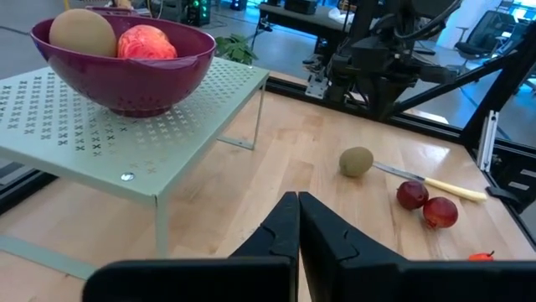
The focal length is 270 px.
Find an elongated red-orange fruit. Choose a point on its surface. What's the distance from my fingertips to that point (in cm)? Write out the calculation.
Where the fingertips would meet: pixel (295, 201), depth ≈ 11.0 cm
Elongated red-orange fruit: pixel (146, 42), depth ≈ 23.5 cm
Forward = object depth - fingertip depth = 23.5 - 11.0 = 12.5 cm
Right of the fingertips ≈ -11.8 cm
Down from the fingertips ≈ -11.6 cm
Total distance = sqrt(forward^2 + right^2 + down^2) = sqrt(12.5^2 + (-11.8)^2 + (-11.6)^2) = 20.7 cm
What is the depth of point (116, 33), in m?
0.283
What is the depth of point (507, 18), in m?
4.082
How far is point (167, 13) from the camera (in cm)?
424.6
